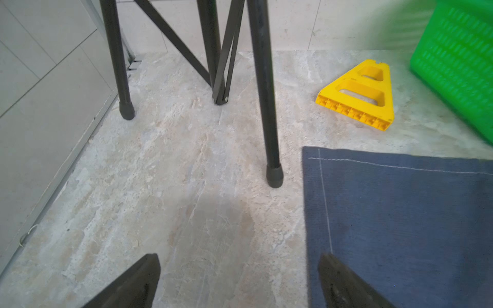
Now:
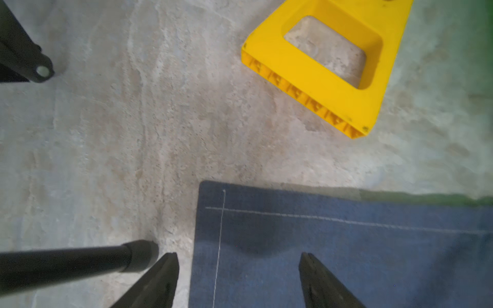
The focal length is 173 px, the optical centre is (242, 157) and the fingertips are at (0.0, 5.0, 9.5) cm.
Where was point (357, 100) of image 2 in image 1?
[380, 110]
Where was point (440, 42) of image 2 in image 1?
[411, 98]
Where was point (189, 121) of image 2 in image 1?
[291, 123]
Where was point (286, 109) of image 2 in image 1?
[343, 119]
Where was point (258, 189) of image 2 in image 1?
[338, 149]
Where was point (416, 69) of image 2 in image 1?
[405, 106]
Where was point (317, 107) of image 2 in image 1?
[360, 115]
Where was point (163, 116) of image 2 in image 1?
[277, 121]
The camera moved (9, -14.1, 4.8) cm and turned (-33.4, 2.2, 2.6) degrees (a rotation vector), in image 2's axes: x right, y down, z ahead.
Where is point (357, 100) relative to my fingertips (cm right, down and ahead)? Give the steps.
In image 1: (380, 110)
Lens distortion: small
With the camera's turn undone = (380, 110) rotated by (33.4, -2.2, -2.6) degrees = (424, -44)
Shift in y = -44 - 100 = -144 px
Pixels from centre = -44 - 157 = -201 px
Depth = (focal length * move down - pixels from centre * move ahead) / shift = (173 * (-14.1) - (-201) * 4.8) / (-144) = (-2439.3 - (-964.8)) / (-144) = -1474.5 / (-144) = 10.2 cm
Right of the camera ~ 6.8 cm
Down from the camera ~ -3.2 cm
From the fingertips = (right, down, depth) - fingertips = (6.8, -3.2, 10.2) - (0.0, 5.0, 9.5) = (6.8, -8.2, 0.7) cm
Between the fingers? no
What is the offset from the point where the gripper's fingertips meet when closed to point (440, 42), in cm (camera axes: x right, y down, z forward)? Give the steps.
In image 1: (411, 98)
Lens distortion: small
With the camera's turn undone = (411, 98) rotated by (33.4, -2.2, -2.6) degrees = (479, -72)
Shift in y = -72 - 42 = -114 px
Pixels from centre = -72 - 157 = -229 px
Depth = (focal length * move down - pixels from centre * move ahead) / shift = (173 * (-14.1) - (-229) * 4.8) / (-114) = (-2439.3 - (-1099.2)) / (-114) = -1340.1 / (-114) = 11.8 cm
Right of the camera ~ 13.6 cm
Down from the camera ~ -7.4 cm
From the fingertips = (right, down, depth) - fingertips = (13.6, -7.4, 11.8) - (0.0, 5.0, 9.5) = (13.6, -12.4, 2.3) cm
Between the fingers? no
